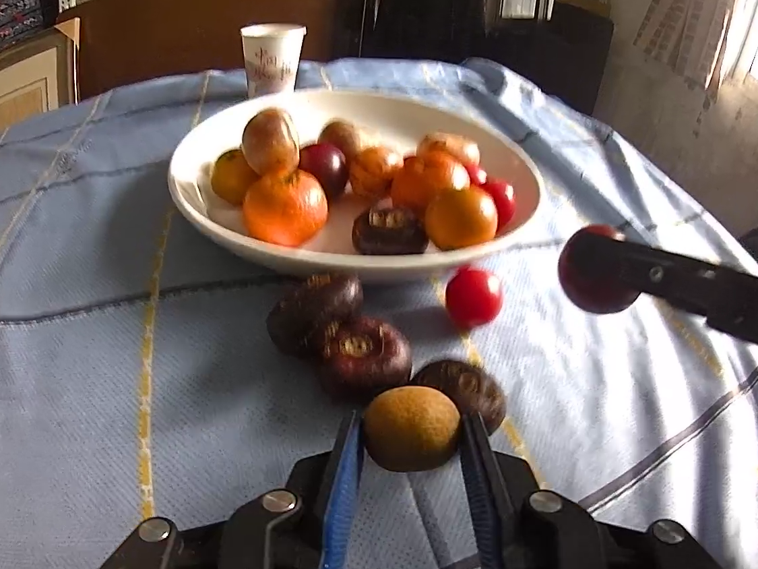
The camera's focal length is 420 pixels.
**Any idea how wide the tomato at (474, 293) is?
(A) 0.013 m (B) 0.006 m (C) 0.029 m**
C

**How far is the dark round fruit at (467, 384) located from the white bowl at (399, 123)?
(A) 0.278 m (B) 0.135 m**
A

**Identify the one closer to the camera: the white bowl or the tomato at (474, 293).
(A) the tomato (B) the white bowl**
A

